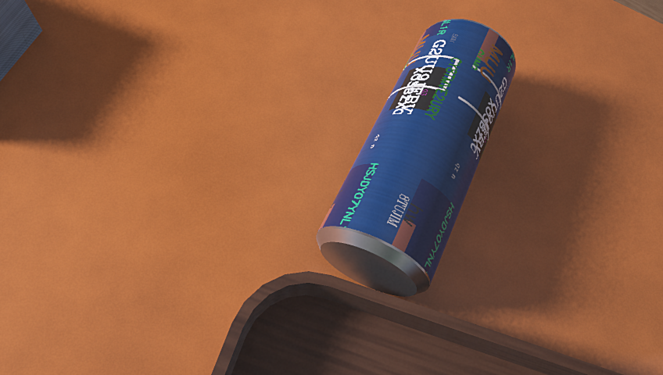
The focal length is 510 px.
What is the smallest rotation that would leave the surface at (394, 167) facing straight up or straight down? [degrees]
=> 18
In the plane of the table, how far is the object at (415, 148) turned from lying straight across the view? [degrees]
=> 64
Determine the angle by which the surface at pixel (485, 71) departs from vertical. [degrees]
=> 68
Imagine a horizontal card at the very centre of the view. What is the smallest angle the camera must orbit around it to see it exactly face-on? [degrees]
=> 25
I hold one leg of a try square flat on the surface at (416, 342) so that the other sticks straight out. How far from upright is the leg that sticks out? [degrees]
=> 0
